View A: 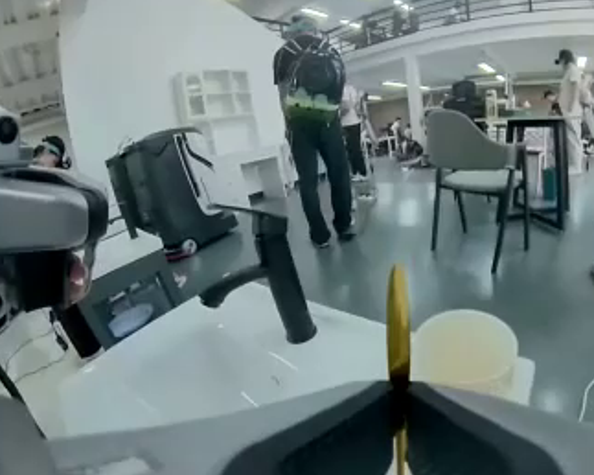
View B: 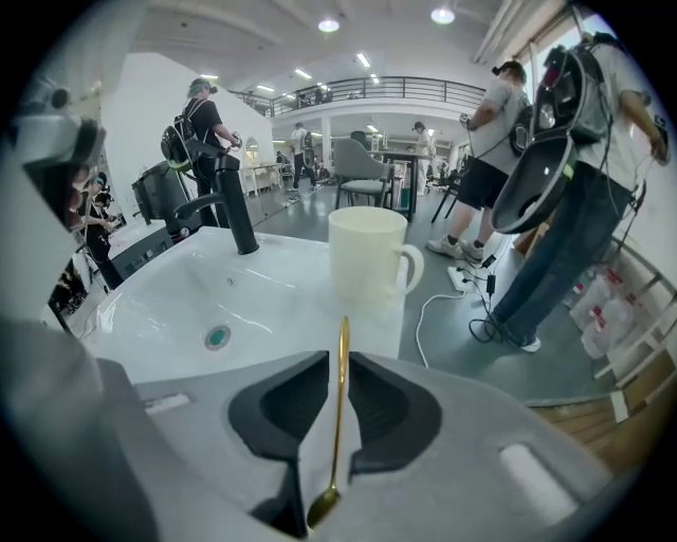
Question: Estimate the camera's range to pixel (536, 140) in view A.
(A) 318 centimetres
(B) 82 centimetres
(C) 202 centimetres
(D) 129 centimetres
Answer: (C) 202 centimetres

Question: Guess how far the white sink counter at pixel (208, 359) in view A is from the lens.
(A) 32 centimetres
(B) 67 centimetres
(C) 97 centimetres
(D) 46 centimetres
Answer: (D) 46 centimetres

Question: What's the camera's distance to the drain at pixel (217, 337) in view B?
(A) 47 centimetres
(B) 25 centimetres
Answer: (B) 25 centimetres

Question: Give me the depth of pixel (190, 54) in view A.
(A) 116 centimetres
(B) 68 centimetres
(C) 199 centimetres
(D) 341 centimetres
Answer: (D) 341 centimetres

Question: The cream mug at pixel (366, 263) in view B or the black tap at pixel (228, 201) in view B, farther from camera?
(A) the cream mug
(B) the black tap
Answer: (B) the black tap

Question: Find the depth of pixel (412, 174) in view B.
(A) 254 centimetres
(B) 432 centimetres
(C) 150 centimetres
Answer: (C) 150 centimetres

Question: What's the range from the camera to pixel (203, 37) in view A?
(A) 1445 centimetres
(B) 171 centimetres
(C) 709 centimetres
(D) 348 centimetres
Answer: (D) 348 centimetres

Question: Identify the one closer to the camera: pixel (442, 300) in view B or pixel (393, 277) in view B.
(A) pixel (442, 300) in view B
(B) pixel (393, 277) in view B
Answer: (B) pixel (393, 277) in view B

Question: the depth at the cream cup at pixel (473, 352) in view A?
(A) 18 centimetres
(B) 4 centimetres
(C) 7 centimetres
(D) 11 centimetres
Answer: (A) 18 centimetres

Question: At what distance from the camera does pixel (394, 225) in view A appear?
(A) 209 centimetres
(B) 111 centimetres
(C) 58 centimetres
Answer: (A) 209 centimetres

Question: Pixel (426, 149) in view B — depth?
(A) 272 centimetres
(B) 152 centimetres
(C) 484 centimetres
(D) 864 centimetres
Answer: (A) 272 centimetres

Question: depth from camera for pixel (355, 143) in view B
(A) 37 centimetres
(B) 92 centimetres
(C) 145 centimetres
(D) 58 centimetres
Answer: (B) 92 centimetres

